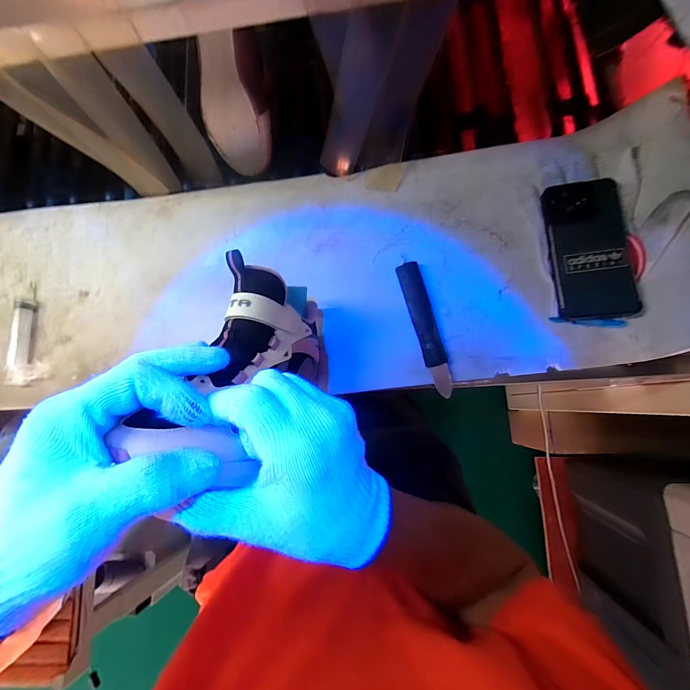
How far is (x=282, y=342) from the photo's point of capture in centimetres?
31.2

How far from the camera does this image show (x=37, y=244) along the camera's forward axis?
0.503 m

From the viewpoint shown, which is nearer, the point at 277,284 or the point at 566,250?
the point at 277,284

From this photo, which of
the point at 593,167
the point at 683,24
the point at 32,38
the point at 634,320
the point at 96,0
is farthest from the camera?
the point at 593,167

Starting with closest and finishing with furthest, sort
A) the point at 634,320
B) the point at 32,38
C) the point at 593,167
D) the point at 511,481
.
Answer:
the point at 32,38 < the point at 634,320 < the point at 593,167 < the point at 511,481

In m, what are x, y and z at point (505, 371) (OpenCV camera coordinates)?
(0.191, 0.031, 0.403)

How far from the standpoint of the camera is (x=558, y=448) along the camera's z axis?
83.7 centimetres

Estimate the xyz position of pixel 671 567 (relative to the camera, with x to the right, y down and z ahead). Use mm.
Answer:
(538, 365, 558)

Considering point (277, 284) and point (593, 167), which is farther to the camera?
point (593, 167)

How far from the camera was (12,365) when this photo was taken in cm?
45.7

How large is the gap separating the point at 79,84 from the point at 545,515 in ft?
4.005

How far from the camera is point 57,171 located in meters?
0.587

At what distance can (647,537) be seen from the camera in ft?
2.068

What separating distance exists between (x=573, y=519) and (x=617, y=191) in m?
0.880

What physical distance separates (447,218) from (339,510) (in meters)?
0.374

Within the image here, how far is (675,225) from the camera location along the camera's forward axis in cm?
36.2

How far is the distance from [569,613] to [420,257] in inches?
14.60

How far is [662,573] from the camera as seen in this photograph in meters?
0.586

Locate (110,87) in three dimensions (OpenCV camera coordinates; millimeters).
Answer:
(-237, -261, 343)

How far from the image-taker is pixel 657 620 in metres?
0.598

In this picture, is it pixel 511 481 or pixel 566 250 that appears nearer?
pixel 566 250

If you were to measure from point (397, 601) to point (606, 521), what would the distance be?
2.386ft

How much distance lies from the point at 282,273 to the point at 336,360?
0.461 ft
